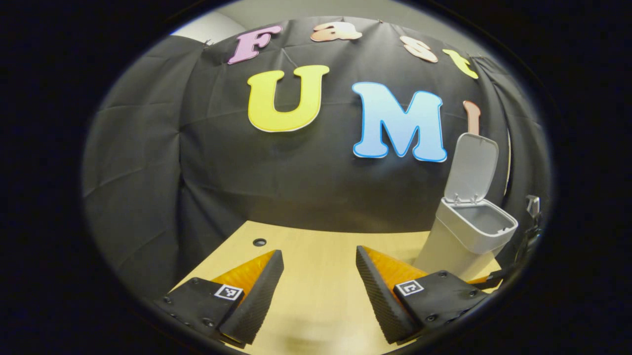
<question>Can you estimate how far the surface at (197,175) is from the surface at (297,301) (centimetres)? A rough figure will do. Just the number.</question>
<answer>77</answer>
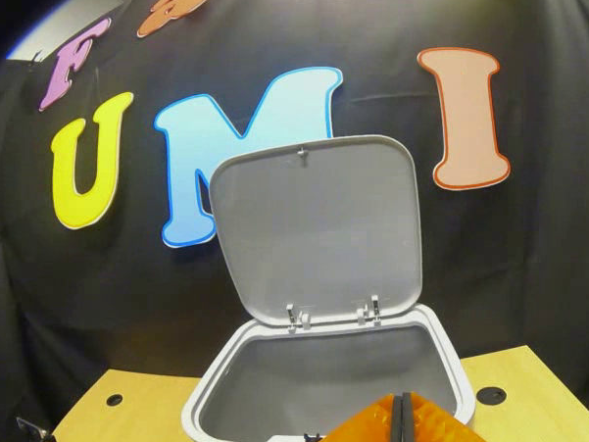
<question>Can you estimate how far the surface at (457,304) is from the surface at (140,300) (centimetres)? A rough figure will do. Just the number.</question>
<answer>64</answer>
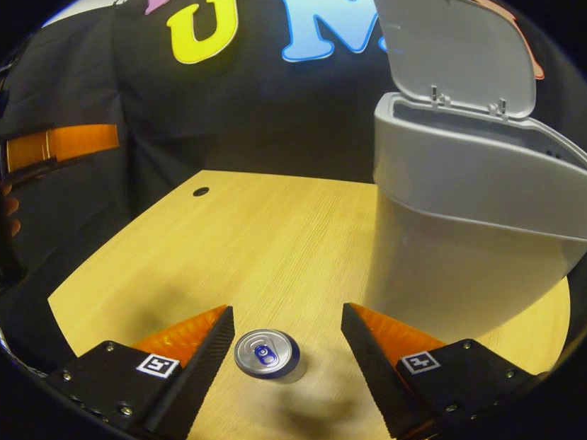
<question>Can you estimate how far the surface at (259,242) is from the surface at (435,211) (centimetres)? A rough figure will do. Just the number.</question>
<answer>36</answer>
